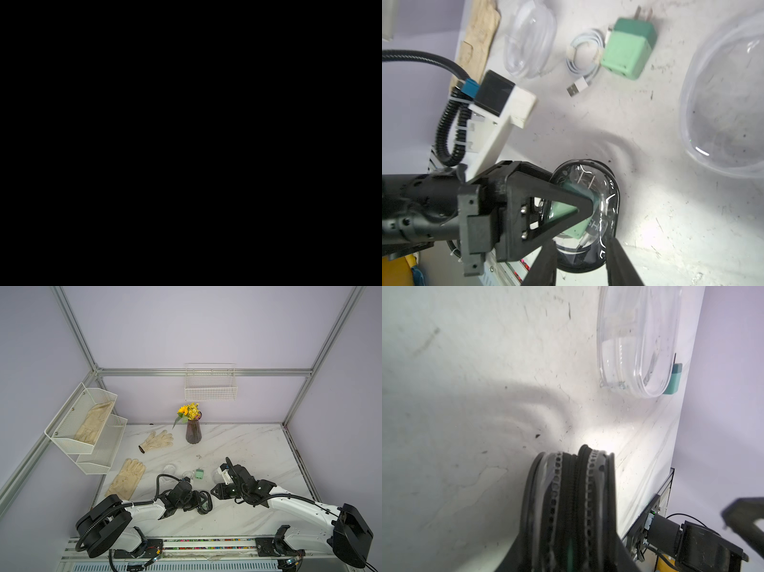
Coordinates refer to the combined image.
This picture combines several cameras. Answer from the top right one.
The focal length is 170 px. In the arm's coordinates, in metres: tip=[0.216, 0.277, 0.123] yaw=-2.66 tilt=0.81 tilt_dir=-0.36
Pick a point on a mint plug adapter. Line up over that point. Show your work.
Mint plug adapter: at (575, 226)
Spot straight below the gripper: (638, 211)
Offset right in the picture ≈ -0.048 m
Offset up in the picture ≈ -0.012 m
Picture right, in the arm's axes = (cos(yaw), sin(yaw)) = (cos(-2.66), sin(-2.66)) = (-0.886, -0.463)
Picture up, in the arm's axes = (-sin(yaw), cos(yaw)) = (0.463, -0.886)
Move = offset right · picture right + offset up · picture up = -0.048 · (-0.886, -0.463) + (-0.012) · (0.463, -0.886) = (0.037, 0.033) m
Goal = tip + move = (0.216, 0.277) + (0.037, 0.033) = (0.253, 0.310) m
Length of the move = √(0.037² + 0.033²) = 0.050 m
Lined up already (within 0.02 m)? 0.050 ≥ 0.02, so no
